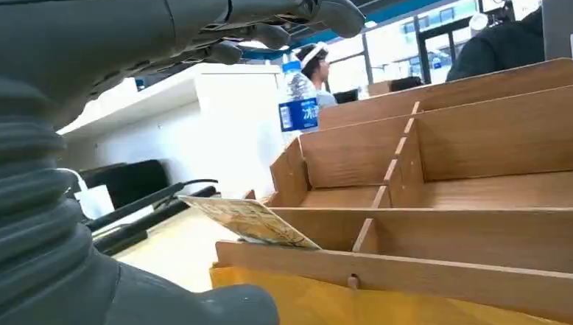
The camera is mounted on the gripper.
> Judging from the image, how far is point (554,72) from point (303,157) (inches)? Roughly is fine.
Close to 7 in.
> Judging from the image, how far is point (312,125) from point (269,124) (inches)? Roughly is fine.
Close to 4 in.
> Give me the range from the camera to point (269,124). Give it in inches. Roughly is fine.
24 in, roughly.
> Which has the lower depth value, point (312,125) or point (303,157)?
point (303,157)
